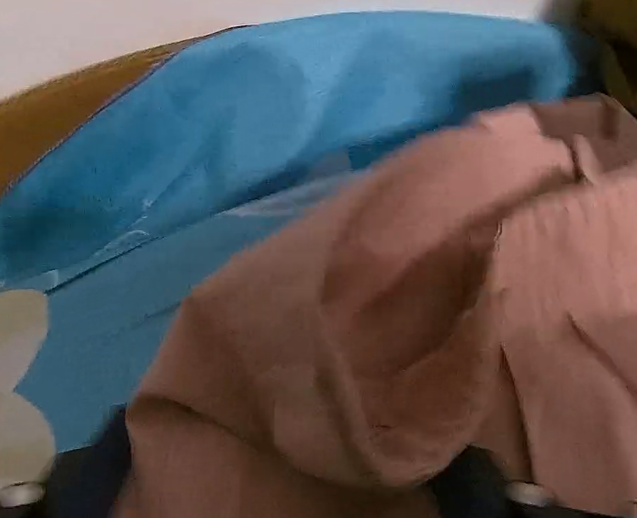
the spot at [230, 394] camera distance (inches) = 3.8
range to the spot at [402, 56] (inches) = 9.2
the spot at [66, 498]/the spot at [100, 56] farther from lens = spot at [100, 56]
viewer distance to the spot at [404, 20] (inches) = 8.9
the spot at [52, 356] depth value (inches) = 5.4
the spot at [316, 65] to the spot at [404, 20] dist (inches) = 2.5
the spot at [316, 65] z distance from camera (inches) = 8.7
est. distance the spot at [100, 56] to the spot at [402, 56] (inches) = 6.8
